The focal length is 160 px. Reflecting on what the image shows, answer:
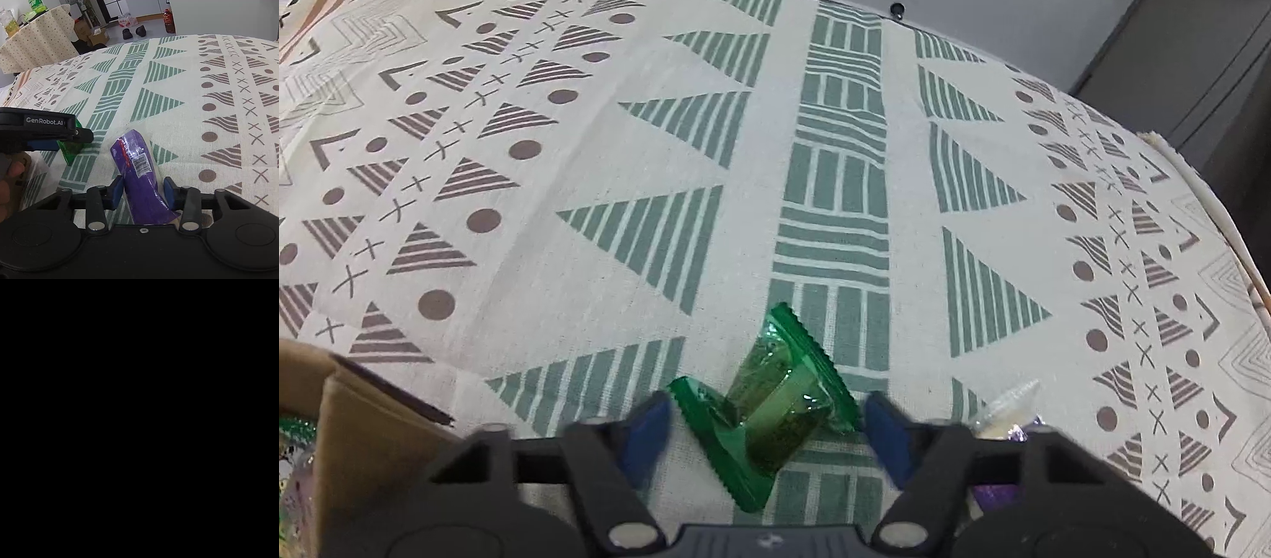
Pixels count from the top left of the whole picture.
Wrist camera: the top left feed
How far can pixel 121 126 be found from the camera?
220mm

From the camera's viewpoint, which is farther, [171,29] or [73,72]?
[171,29]

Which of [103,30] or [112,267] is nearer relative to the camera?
[112,267]

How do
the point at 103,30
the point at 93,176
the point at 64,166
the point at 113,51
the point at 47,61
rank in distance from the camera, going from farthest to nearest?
the point at 103,30, the point at 47,61, the point at 113,51, the point at 64,166, the point at 93,176

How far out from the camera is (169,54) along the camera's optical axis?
0.304 meters

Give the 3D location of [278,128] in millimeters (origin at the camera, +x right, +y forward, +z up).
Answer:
(173, 142, 14)

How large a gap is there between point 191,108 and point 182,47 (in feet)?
0.640

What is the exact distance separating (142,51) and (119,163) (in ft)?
1.009

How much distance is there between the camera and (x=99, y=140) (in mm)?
217

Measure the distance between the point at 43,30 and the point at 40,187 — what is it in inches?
33.11

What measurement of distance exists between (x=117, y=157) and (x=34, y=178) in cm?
16.9

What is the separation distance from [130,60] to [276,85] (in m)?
0.305

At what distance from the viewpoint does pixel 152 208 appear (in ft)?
0.369

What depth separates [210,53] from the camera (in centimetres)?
26.3

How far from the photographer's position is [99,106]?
267 millimetres

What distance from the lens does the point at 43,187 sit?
19.8 cm

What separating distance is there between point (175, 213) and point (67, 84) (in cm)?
39.1

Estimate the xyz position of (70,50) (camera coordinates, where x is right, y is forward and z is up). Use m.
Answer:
(-0.399, 0.757, 0.509)

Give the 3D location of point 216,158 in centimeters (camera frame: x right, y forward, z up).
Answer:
(8.1, 15.5, -2.0)

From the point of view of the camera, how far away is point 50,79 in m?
0.467

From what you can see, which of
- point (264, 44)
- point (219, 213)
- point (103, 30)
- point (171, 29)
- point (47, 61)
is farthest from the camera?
point (103, 30)

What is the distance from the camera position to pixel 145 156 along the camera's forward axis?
0.136 m
